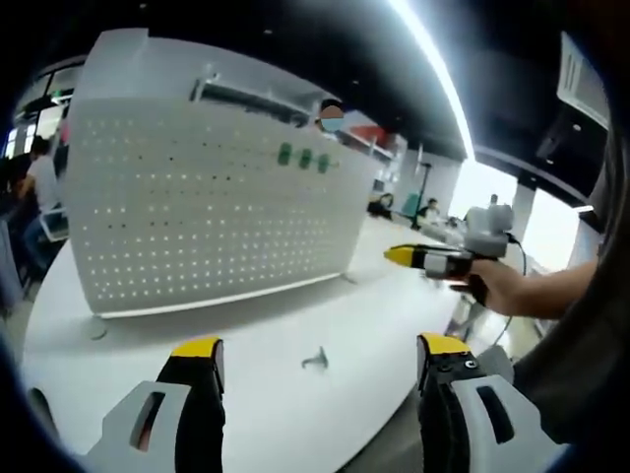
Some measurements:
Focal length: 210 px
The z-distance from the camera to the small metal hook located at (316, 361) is 32 centimeters.
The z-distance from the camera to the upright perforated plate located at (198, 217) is 31 centimeters.
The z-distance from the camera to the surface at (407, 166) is 462 centimeters.
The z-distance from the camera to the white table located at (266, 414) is 20 centimeters.
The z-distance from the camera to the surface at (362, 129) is 377 centimeters.
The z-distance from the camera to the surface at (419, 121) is 335 centimeters.
